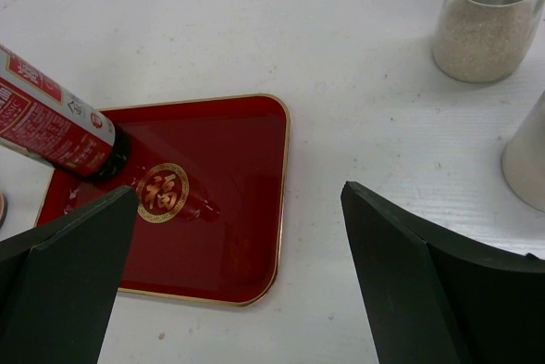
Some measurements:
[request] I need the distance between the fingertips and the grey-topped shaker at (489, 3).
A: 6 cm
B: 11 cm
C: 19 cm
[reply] C
